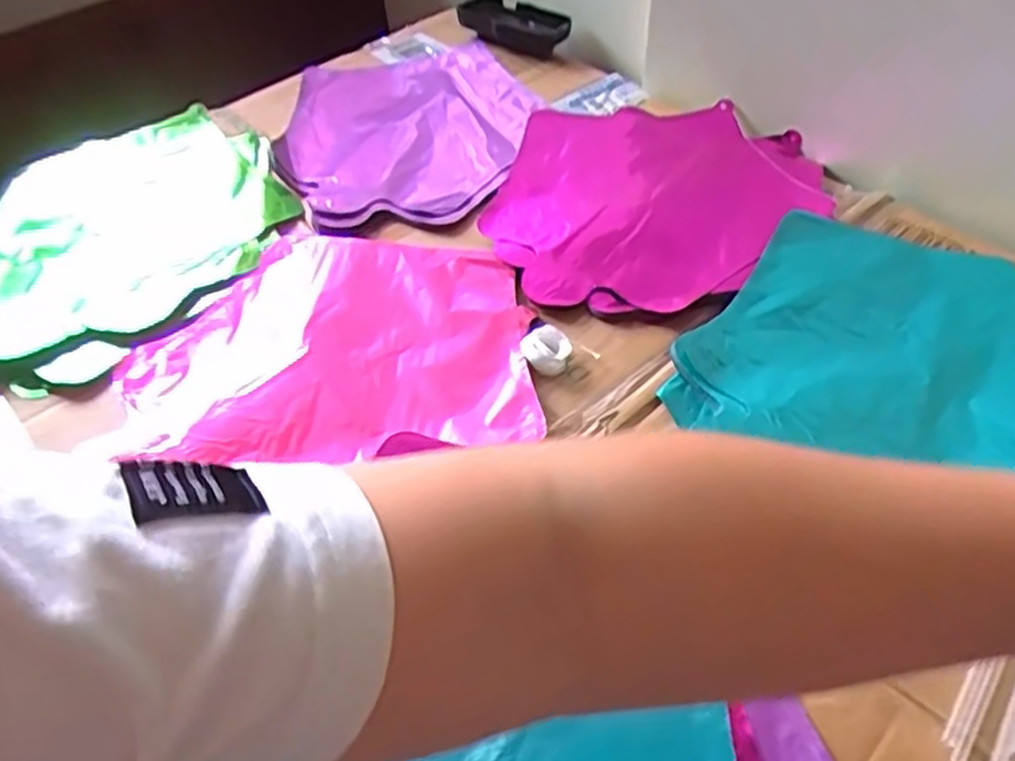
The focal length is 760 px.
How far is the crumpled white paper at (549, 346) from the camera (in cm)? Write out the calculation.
Edges: (527, 333), (565, 370)
Real size ≈ 3.1 cm
Apparent size = √((565 - 527)² + (370 - 333)²) = 53 px
Distance from the camera = focal length × real size / apparent size = 760 × 3.1 / 53 = 44.5 cm
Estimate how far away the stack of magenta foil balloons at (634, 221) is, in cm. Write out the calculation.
Edges: (479, 216), (833, 198)
Real size ≈ 25.7 cm
Apparent size = √((833 - 479)² + (216 - 198)²) = 354 px
Distance from the camera = focal length × real size / apparent size = 760 × 25.7 / 354 = 55.2 cm
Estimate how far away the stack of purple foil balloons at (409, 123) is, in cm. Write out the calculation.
Edges: (274, 146), (544, 105)
Real size ≈ 22.2 cm
Apparent size = √((544 - 274)² + (146 - 105)²) = 273 px
Distance from the camera = focal length × real size / apparent size = 760 × 22.2 / 273 = 61.8 cm
